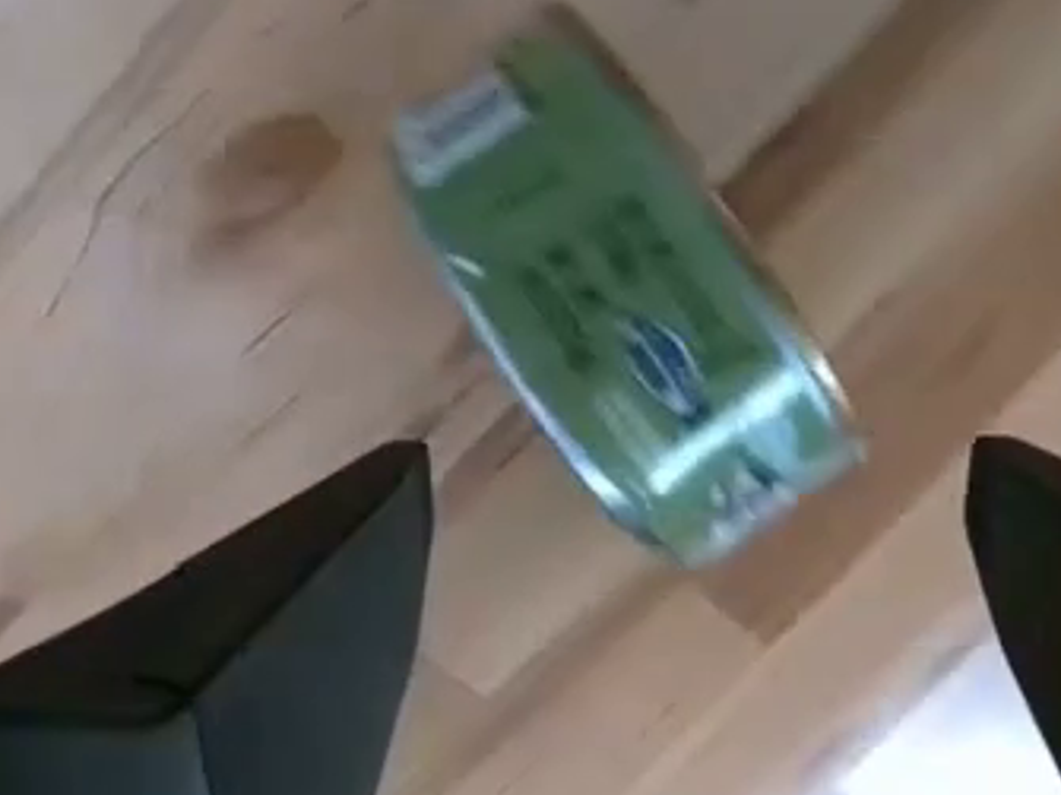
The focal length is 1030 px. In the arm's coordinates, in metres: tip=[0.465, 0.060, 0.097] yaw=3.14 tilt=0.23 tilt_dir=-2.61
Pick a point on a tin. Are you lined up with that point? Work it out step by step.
Tin: at (628, 353)
Spot straight below the gripper: (671, 427)
Offset right in the image ≈ -0.005 m
Offset up in the image ≈ 0.009 m
Image right, in the arm's axes = (cos(yaw), sin(yaw)) = (cos(3.14), sin(3.14)) = (-1.000, 0.002)
Image up, in the arm's axes = (-sin(yaw), cos(yaw)) = (-0.002, -1.000)
Move = offset right × image right + offset up × image up = -0.005 × (-1.000, 0.002) + 0.009 × (-0.002, -1.000) = (0.005, -0.009) m
New position = tip + move = (0.465, 0.060) + (0.005, -0.009) = (0.470, 0.051) m
Length of the move = √(0.005² + (-0.009)²) = 0.010 m
Lined up (within 0.02 m)? 0.010 < 0.02, so yes
